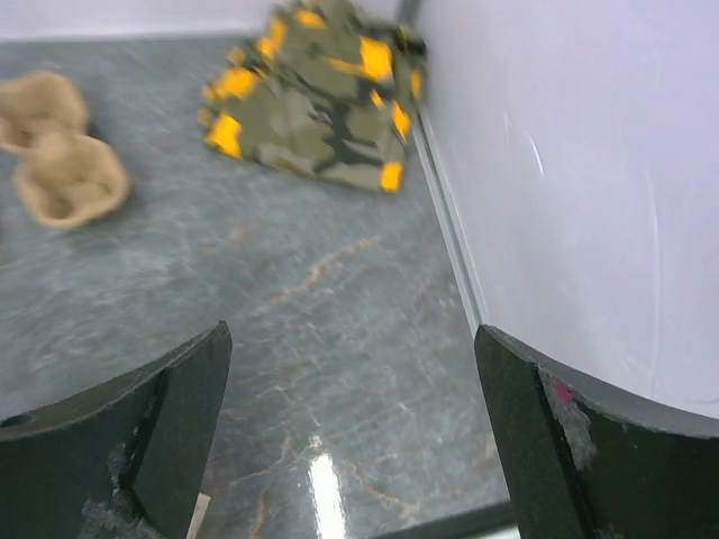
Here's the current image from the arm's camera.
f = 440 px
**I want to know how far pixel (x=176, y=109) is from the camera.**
59.9 cm

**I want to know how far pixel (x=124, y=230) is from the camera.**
53.1 cm

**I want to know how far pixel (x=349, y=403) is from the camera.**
50.1 cm

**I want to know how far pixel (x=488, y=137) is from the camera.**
52.7 cm

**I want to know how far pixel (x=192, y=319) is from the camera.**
50.8 cm

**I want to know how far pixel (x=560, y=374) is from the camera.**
9.5 cm

